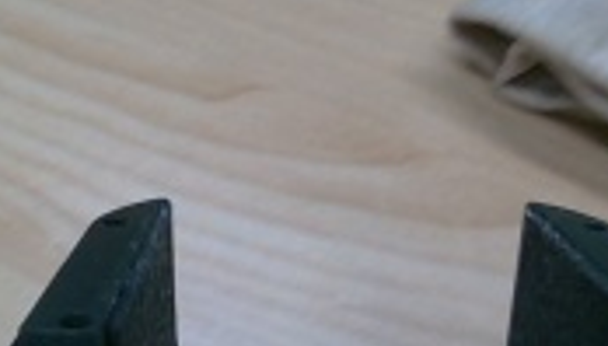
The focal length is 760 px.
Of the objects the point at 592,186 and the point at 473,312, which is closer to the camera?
the point at 473,312

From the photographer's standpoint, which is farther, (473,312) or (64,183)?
(64,183)

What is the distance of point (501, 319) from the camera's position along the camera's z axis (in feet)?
0.540

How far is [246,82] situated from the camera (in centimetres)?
21.9

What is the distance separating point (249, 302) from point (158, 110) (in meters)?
0.069

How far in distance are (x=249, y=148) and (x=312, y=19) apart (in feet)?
0.197

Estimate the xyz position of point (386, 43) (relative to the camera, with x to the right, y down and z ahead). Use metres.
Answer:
(0.024, -0.038, 0.232)

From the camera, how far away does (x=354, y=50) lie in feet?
0.753

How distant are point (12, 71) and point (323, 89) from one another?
0.296 ft

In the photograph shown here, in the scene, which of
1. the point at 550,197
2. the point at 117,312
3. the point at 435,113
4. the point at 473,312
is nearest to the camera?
the point at 117,312

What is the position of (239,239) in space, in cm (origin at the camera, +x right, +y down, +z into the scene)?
(-1.5, 1.6, 17.9)

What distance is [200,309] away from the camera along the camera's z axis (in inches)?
6.48

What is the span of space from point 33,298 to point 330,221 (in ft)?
0.232

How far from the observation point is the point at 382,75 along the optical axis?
22.2 cm

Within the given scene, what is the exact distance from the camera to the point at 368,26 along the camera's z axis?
9.37 inches

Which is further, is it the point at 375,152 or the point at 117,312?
the point at 375,152

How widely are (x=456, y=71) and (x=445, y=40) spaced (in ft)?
0.049

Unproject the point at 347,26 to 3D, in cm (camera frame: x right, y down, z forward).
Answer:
(1.3, -4.5, 23.8)

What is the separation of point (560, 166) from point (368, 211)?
5.3cm

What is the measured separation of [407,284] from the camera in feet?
0.559

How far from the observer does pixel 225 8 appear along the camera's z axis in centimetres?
24.4

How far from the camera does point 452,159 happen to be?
0.198 meters

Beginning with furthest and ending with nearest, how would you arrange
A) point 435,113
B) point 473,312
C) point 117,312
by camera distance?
point 435,113, point 473,312, point 117,312
